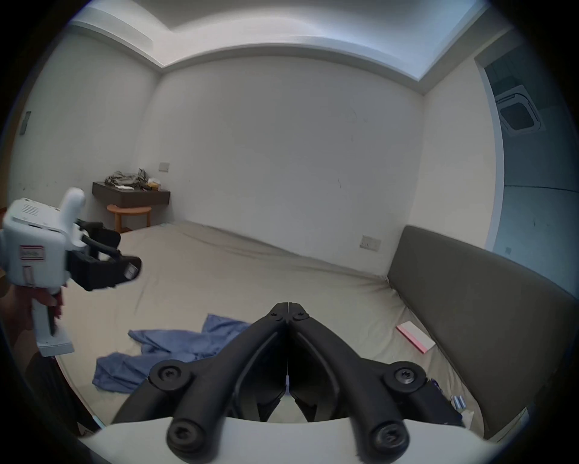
Given the surface at (169, 310) and the surface at (371, 306), return the one closer to the camera. -> surface at (169, 310)
Tell me how far into the scene the surface at (310, 327) sits, measured from the camera. (in meters) Just the number. -> 0.080
Are the camera and the surface at (222, 149) separated by more than 3 m? -> No
Which is further off, the surface at (348, 220) or the surface at (425, 269)? -> surface at (348, 220)
Does the surface at (264, 120) fall at a range of less than 0.58 m from the camera? -> No
